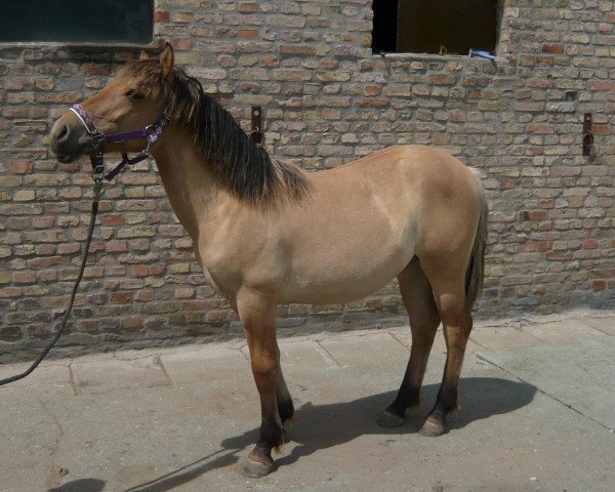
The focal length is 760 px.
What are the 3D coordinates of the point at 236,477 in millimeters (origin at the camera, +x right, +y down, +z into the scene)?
(-350, 1135, 3734)

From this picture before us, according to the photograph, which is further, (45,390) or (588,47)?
(588,47)

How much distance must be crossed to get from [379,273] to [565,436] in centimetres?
139

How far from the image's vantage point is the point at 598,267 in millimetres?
6492

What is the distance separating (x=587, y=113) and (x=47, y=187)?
4263mm

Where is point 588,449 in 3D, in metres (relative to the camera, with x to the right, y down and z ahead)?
(1.48, 1.07, 4.01)

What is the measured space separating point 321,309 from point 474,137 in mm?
1812

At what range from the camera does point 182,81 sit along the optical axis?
3557 mm

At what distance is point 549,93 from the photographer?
6137 mm

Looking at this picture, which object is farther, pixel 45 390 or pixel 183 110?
pixel 45 390

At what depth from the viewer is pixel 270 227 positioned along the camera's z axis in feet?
12.2

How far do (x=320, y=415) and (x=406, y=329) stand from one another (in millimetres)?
1731

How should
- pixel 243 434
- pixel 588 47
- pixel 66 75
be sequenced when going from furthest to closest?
pixel 588 47, pixel 66 75, pixel 243 434

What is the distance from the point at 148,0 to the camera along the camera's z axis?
5.26 metres

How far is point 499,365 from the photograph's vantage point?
531cm

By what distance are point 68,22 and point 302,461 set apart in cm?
334

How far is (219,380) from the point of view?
500 cm

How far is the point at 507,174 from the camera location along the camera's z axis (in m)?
6.12

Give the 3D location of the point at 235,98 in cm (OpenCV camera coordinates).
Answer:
(-51, -105, 542)

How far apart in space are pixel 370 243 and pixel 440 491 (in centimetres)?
125

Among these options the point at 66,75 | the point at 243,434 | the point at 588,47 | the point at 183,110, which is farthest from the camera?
the point at 588,47

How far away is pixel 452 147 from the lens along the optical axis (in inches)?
235

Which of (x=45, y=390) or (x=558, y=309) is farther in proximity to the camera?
(x=558, y=309)
